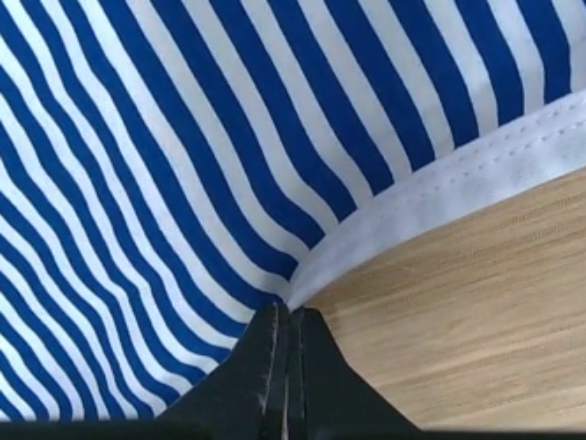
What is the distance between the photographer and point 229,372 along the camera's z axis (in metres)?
0.102

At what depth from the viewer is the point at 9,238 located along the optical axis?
167mm

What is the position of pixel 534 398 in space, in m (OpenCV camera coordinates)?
(0.054, 0.040, 0.153)

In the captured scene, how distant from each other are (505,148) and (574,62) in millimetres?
18

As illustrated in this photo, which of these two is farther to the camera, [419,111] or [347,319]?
[347,319]

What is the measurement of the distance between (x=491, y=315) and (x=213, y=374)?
7.1 centimetres

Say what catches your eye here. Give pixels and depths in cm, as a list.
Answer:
- striped cloth [88, 81]: 14.3 cm

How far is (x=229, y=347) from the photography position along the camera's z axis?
16.1 centimetres

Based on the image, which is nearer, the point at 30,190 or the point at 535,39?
the point at 535,39

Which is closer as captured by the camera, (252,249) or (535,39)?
(535,39)

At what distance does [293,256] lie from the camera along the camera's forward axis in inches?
5.85

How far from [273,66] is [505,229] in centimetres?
5.7

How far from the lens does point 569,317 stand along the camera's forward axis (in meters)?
0.143

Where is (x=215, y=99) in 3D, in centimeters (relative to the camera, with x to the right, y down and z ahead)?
(-1.5, -2.4, 13.8)

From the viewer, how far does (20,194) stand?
161 millimetres

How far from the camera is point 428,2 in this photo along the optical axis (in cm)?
12.1

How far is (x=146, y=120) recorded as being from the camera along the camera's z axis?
5.64 inches

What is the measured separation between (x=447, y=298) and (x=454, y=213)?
0.090 feet
